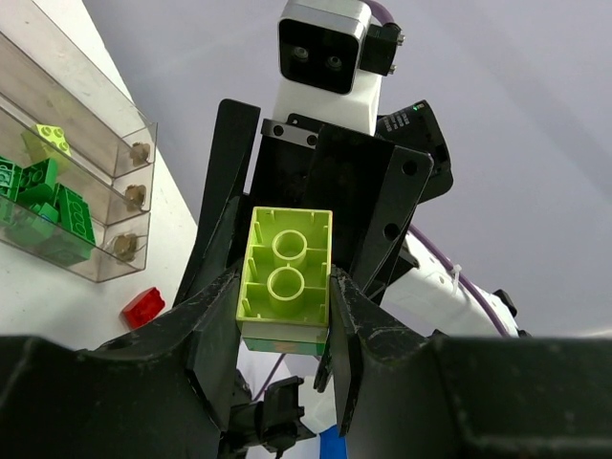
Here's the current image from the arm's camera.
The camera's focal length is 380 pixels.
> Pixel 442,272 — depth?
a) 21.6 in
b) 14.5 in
b
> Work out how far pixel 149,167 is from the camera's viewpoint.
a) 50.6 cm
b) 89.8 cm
a
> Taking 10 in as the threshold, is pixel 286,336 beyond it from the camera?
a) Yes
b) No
b
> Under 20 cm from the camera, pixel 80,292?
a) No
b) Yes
a
